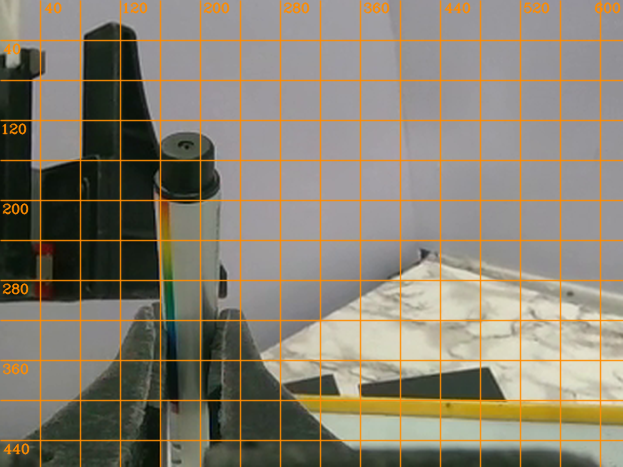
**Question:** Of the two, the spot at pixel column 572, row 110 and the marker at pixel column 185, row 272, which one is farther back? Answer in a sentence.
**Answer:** In terms of distance to the camera, between the spot at pixel column 572, row 110 and the marker at pixel column 185, row 272 the larger belongs to the spot at pixel column 572, row 110.

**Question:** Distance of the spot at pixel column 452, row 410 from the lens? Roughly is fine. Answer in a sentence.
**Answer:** The z-distance from the camera to the spot at pixel column 452, row 410 is 23 cm.

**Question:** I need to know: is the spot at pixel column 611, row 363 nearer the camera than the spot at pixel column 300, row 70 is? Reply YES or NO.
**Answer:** YES.

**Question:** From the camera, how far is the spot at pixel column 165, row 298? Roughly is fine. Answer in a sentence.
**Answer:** Measured from the camera, the spot at pixel column 165, row 298 is 12 cm away.

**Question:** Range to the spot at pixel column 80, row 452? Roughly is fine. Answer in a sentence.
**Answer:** From the look of it, the spot at pixel column 80, row 452 is 7 cm from the camera.

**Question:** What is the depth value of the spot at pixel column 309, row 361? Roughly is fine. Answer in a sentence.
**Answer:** The z-distance from the camera to the spot at pixel column 309, row 361 is 62 cm.

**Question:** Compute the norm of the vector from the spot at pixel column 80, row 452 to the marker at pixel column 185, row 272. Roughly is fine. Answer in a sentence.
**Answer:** The segment joining the spot at pixel column 80, row 452 and the marker at pixel column 185, row 272 has a length of 5 cm.

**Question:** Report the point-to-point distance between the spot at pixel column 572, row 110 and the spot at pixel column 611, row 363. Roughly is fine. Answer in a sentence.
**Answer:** Measured point to point, the spot at pixel column 572, row 110 and the spot at pixel column 611, row 363 are 22 cm apart.

